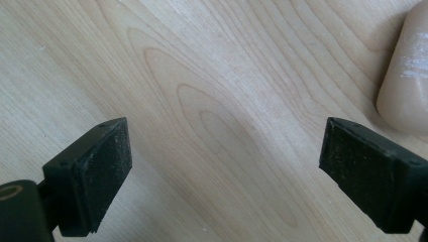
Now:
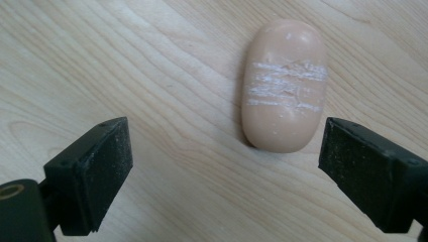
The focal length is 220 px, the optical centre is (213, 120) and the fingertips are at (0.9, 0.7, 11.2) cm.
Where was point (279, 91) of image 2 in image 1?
out of view
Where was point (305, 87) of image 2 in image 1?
out of view
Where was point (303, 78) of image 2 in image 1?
out of view
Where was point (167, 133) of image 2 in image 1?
[298, 92]
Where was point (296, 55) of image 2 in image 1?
out of view
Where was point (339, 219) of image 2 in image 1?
out of view
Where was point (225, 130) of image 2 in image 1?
[355, 102]
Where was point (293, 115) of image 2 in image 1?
out of view
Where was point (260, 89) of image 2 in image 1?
[423, 61]
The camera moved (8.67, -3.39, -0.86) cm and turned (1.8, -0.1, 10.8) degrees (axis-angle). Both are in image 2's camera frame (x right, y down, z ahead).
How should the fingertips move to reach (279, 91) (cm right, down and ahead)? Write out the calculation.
Same point in image 1: out of view, so can't triangulate
Estimated depth ≈ 13.9 cm
Right of the camera = (x − centre x) × depth / focal length = (279 − 213) × 13.9 / 220 = 4.2 cm
Down from the camera = (y − centre y) × depth / focal length = (91 − 120) × 13.9 / 220 = -1.8 cm
From the fingertips = (right, down, depth) − fingertips = (4.2, -1.8, 13.9) − (0.9, 0.7, 11.2) = (3.3, -2.5, 2.7) cm
Would closing now pinch that exact spot? no
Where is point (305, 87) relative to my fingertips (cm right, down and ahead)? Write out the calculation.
Same point in image 1: out of view, so can't triangulate
Estimated depth ≈ 14.1 cm
Right of the camera = (x − centre x) × depth / focal length = (305 − 213) × 14.1 / 220 = 5.9 cm
Down from the camera = (y − centre y) × depth / focal length = (87 − 120) × 14.1 / 220 = -2.1 cm
From the fingertips = (right, down, depth) − fingertips = (5.9, -2.1, 14.1) − (0.9, 0.7, 11.2) = (5.0, -2.8, 2.9) cm
Would closing now pinch that exact spot? no
